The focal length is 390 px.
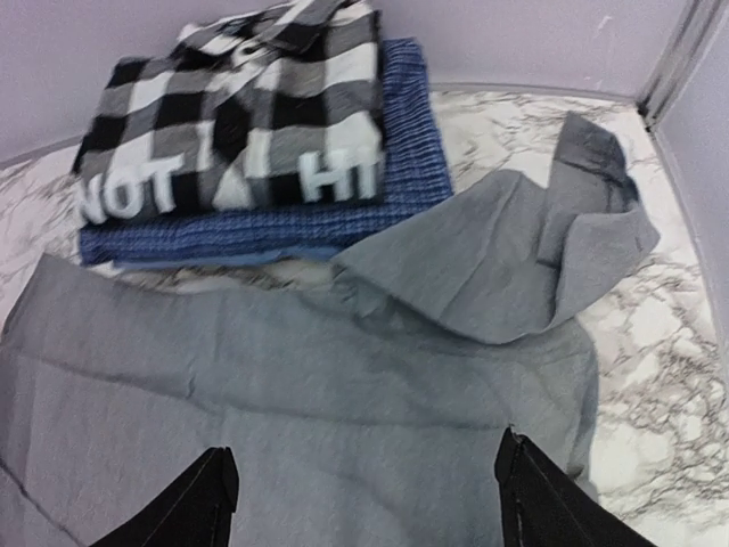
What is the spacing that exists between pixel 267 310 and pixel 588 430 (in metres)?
0.246

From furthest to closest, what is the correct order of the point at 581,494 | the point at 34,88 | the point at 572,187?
the point at 34,88 > the point at 572,187 > the point at 581,494

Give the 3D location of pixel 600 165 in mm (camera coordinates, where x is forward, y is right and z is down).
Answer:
(308, 229, -97)

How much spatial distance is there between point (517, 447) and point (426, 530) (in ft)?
0.606

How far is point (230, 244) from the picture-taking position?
258mm

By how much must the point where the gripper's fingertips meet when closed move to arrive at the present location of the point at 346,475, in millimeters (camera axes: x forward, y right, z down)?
(152, -7, 90)

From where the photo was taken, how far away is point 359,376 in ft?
0.855

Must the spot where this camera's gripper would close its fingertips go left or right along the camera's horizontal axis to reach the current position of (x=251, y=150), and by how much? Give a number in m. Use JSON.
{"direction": "left", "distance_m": 0.065}

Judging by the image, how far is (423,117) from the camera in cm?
27.2

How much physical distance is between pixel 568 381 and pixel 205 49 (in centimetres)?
37.3

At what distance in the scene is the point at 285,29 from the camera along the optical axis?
0.261 meters

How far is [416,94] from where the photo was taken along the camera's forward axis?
284 mm

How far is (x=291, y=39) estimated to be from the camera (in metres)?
0.256

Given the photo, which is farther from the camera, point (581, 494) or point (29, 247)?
point (29, 247)

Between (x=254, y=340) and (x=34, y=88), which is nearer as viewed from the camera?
(x=254, y=340)

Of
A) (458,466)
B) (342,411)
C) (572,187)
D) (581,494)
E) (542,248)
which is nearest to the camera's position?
(581,494)

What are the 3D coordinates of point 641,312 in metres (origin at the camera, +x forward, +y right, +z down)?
(0.266, 0.239, 0.035)

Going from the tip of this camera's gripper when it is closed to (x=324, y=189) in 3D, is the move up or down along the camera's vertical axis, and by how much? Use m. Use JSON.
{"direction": "up", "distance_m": 0.100}

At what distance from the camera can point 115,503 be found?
0.245 metres

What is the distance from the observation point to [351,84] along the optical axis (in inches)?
9.34

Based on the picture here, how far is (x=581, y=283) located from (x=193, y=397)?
0.306 m

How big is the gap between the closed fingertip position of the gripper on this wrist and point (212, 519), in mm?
41

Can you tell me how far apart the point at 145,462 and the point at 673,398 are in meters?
0.432

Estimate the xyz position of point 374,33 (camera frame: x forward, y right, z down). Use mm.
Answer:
(247, 14, -170)

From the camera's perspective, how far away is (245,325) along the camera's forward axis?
29.5cm

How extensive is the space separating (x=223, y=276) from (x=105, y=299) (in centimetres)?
13.2

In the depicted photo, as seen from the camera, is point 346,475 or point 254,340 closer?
point 346,475
